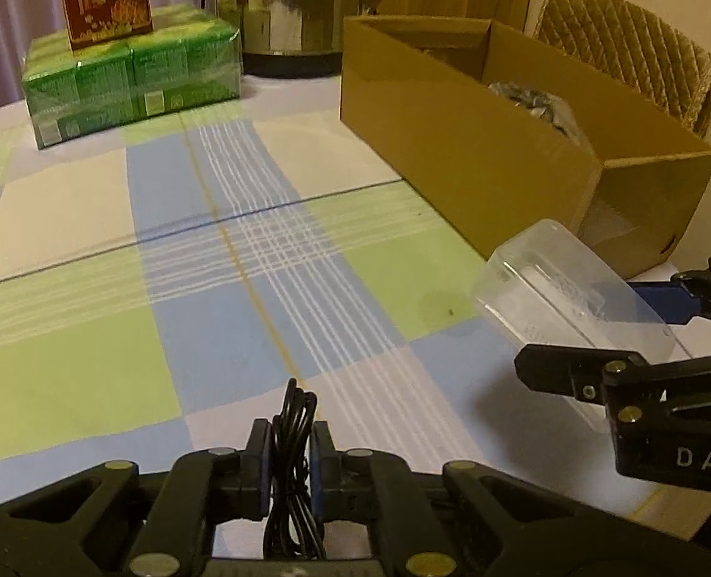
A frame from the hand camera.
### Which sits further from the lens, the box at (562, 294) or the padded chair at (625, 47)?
The padded chair

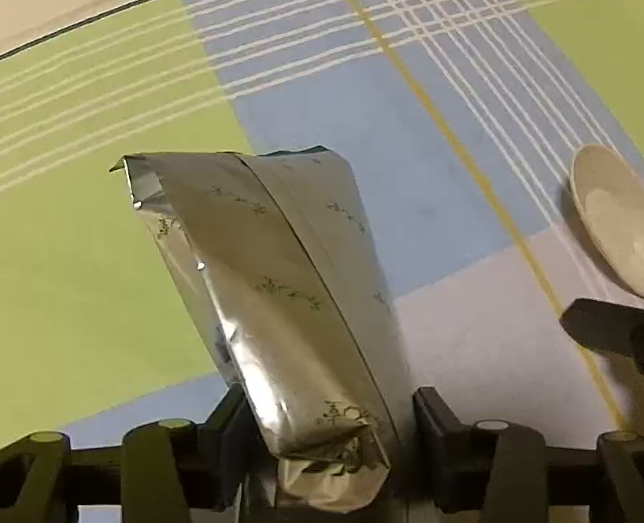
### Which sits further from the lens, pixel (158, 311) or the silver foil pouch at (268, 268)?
Pixel (158, 311)

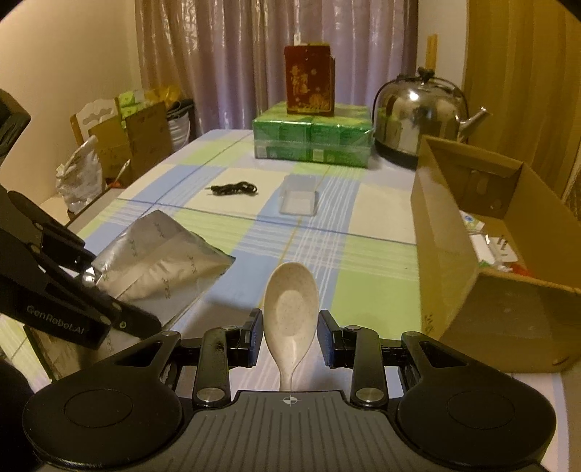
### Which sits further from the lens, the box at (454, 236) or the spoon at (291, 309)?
The box

